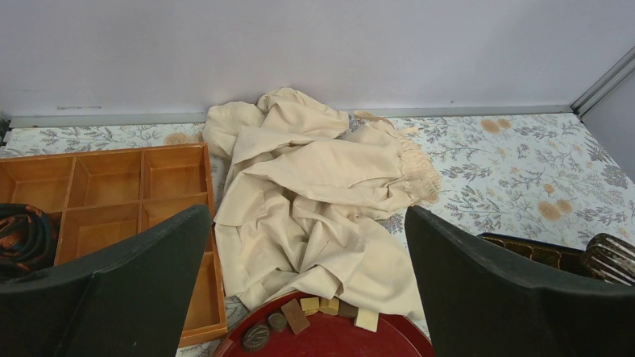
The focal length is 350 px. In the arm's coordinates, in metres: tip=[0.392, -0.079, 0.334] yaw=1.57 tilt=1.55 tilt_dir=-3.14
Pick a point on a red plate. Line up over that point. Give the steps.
Red plate: at (331, 338)
Spot straight below the gripper: below the picture
Offset right in the picture ≈ 0.080 m
Offset up in the picture ≈ 0.022 m
Picture right, in the arm's axes = (cos(yaw), sin(yaw)) = (cos(1.57), sin(1.57)) = (0.001, 1.000)
Picture up, in the arm's axes = (-sin(yaw), cos(yaw)) = (-1.000, 0.001)
Move = offset right · picture right + offset up · picture up = 0.080 · (0.001, 1.000) + 0.022 · (-1.000, 0.001) = (-0.022, 0.080) m
Target = tip + move = (0.392, -0.079) + (-0.022, 0.080) = (0.370, 0.001) m
Distance to move = √((-0.022)² + 0.080²) = 0.083 m
Lined up before the move (within 0.02 m)? 0.083 ≥ 0.02, so no
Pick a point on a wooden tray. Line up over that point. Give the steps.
Wooden tray: at (108, 193)
Spot straight below the gripper: below the picture
Offset right in the picture ≈ -0.234 m
Offset up in the picture ≈ 0.193 m
Picture right, in the arm's axes = (cos(yaw), sin(yaw)) = (cos(1.57), sin(1.57)) = (0.001, 1.000)
Picture up, in the arm's axes = (-sin(yaw), cos(yaw)) = (-1.000, 0.001)
Move = offset right · picture right + offset up · picture up = -0.234 · (0.001, 1.000) + 0.193 · (-1.000, 0.001) = (-0.193, -0.234) m
Target = tip + move = (0.392, -0.079) + (-0.193, -0.234) = (0.199, -0.313) m
Distance to move = √((-0.193)² + (-0.234)²) = 0.303 m
Lined up before the move (within 0.02 m)? 0.303 ≥ 0.02, so no
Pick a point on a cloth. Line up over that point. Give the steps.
Cloth: at (314, 184)
Spot straight below the gripper: below the picture
Offset right in the picture ≈ 0.049 m
Offset up in the picture ≈ 0.209 m
Picture right, in the arm's axes = (cos(yaw), sin(yaw)) = (cos(1.57), sin(1.57)) = (0.001, 1.000)
Picture up, in the arm's axes = (-sin(yaw), cos(yaw)) = (-1.000, 0.001)
Move = offset right · picture right + offset up · picture up = 0.049 · (0.001, 1.000) + 0.209 · (-1.000, 0.001) = (-0.209, 0.049) m
Target = tip + move = (0.392, -0.079) + (-0.209, 0.049) = (0.183, -0.030) m
Distance to move = √((-0.209)² + 0.049²) = 0.215 m
Lined up before the move (within 0.02 m)? 0.215 ≥ 0.02, so no
